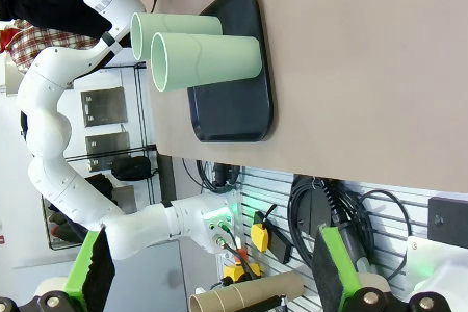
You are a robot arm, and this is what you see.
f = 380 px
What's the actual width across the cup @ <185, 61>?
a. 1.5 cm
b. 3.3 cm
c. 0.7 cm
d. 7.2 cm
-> d. 7.2 cm
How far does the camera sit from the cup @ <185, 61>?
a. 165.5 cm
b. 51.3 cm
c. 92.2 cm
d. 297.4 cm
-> b. 51.3 cm
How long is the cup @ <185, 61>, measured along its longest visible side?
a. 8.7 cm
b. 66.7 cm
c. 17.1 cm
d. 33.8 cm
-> c. 17.1 cm
